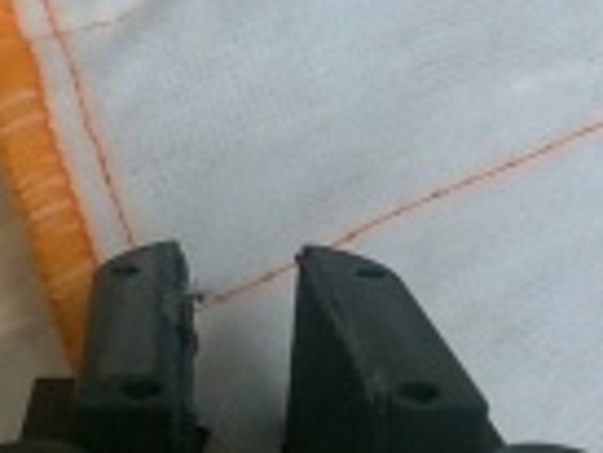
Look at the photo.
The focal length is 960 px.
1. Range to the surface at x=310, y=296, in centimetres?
9
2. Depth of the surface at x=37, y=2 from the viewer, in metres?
0.14
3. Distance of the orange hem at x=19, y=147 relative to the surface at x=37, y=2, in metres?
0.03
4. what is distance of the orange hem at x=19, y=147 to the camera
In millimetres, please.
121
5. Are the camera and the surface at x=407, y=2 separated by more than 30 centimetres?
no
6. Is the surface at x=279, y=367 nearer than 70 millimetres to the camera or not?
no
